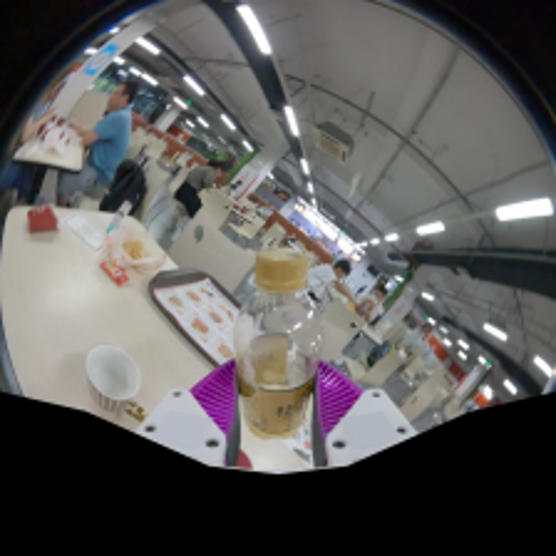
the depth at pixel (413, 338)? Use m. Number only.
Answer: 5.48
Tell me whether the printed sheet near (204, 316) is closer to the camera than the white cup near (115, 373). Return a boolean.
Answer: false
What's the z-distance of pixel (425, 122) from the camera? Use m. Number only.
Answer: 1.83
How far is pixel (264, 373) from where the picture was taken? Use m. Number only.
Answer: 0.10
